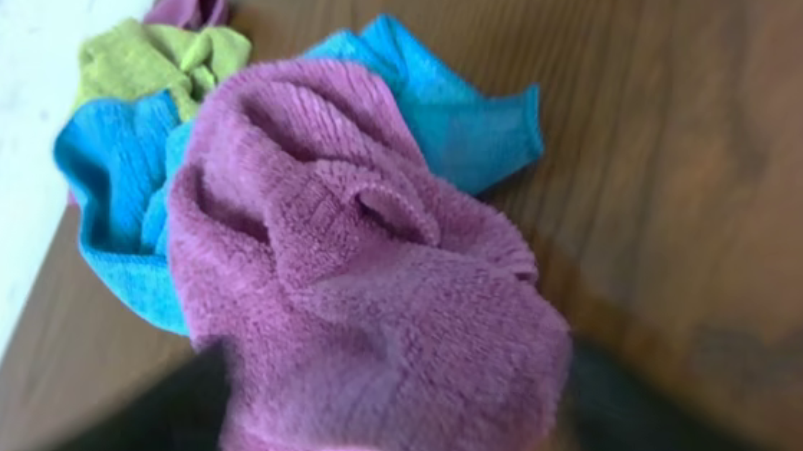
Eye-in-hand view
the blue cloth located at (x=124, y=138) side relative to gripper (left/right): Left
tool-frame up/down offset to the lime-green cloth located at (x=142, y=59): 3.0 centimeters up
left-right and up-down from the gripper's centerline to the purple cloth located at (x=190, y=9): 14.3 centimeters to the left, 5.8 centimeters up
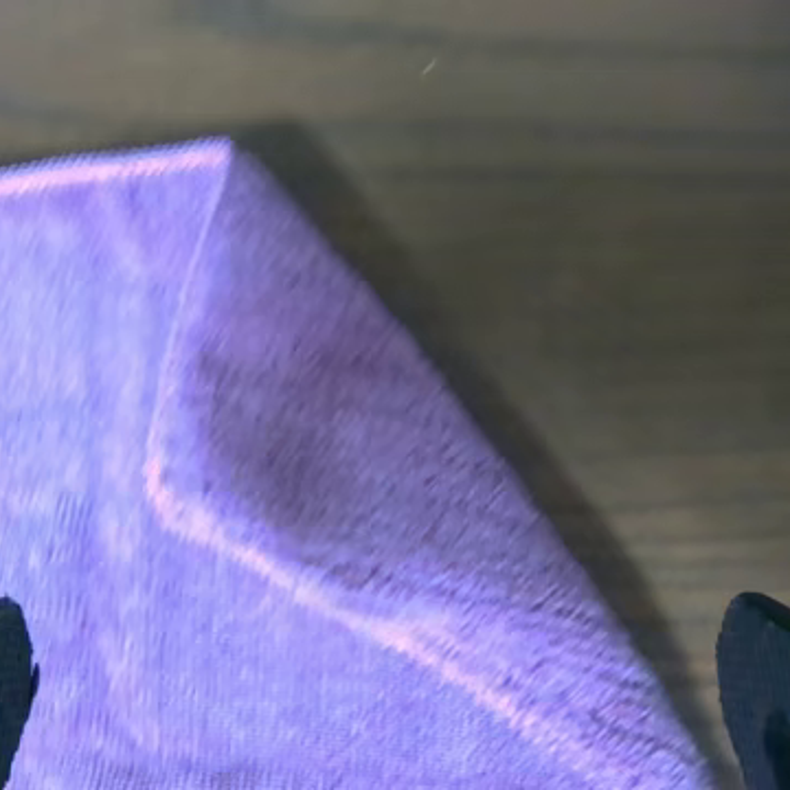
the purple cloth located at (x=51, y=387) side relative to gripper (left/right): Left
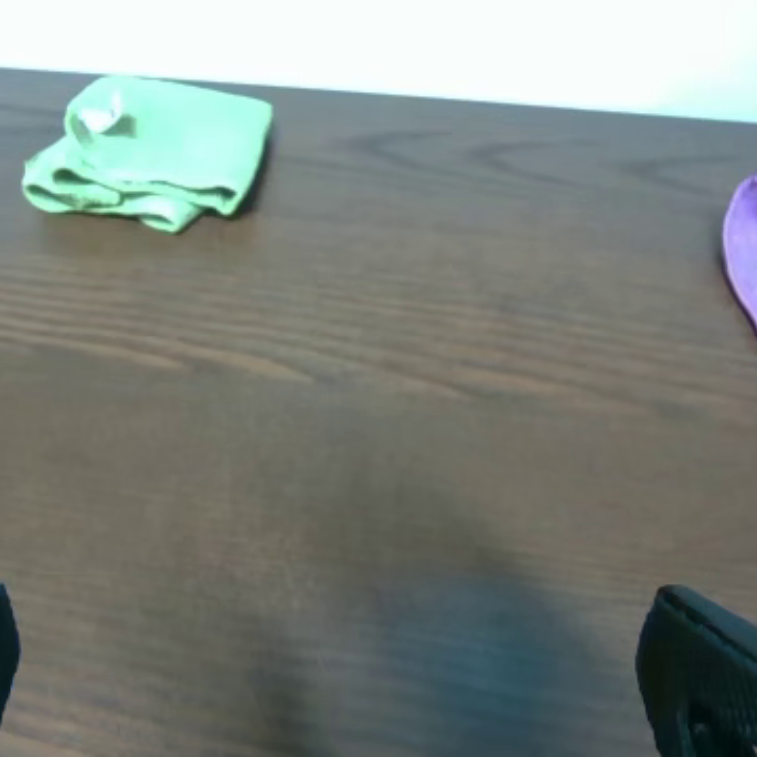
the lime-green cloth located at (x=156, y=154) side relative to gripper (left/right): Left
